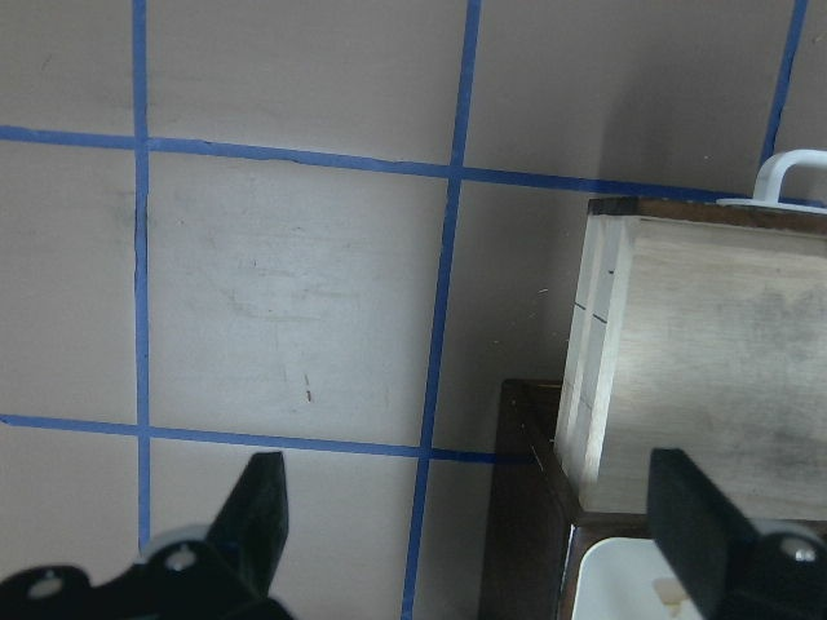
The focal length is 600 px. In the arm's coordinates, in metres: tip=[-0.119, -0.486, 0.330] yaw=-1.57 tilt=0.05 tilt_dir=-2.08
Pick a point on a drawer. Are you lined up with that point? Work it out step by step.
Drawer: pixel (724, 363)
Spot straight below the gripper: (431, 262)
Gap right in the picture ≈ 0.178 m
Gap up in the picture ≈ -0.048 m
Picture right, in the arm's axes = (cos(yaw), sin(yaw)) = (cos(-1.57), sin(-1.57)) = (0.001, -1.000)
Picture up, in the arm's axes = (-sin(yaw), cos(yaw)) = (1.000, 0.001)
Move = gap right · picture right + gap up · picture up = 0.178 · (0.001, -1.000) + (-0.048) · (1.000, 0.001) = (-0.048, -0.178) m
Goal = tip + move = (-0.119, -0.486) + (-0.048, -0.178) = (-0.167, -0.664) m
Distance to move = √((-0.048)² + (-0.178)²) = 0.184 m
Lined up (within 0.02 m)? 0.184 ≥ 0.02, so no
